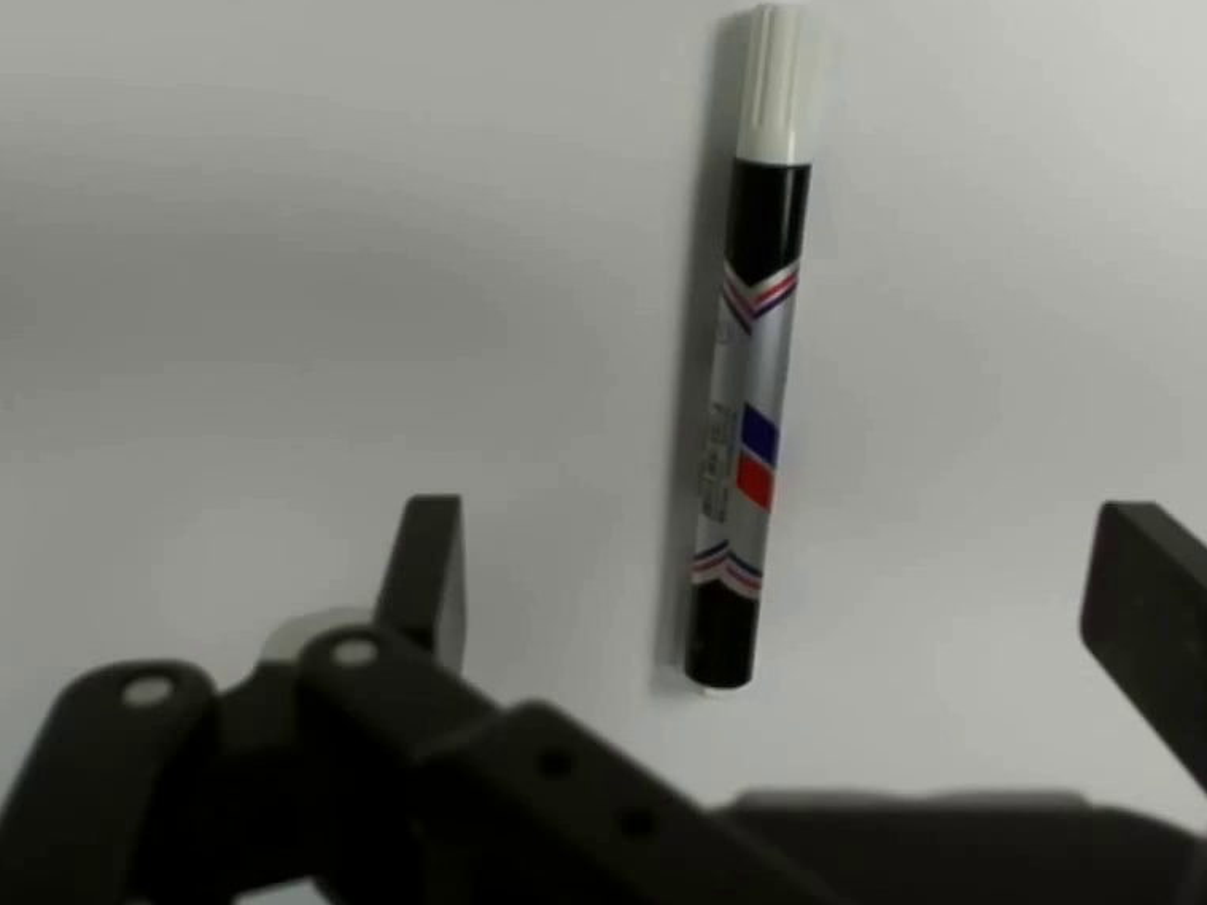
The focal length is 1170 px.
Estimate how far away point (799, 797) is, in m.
0.29
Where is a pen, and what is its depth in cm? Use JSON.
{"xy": [781, 75], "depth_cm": 21.5}
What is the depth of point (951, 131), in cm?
23.4
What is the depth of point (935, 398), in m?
0.25
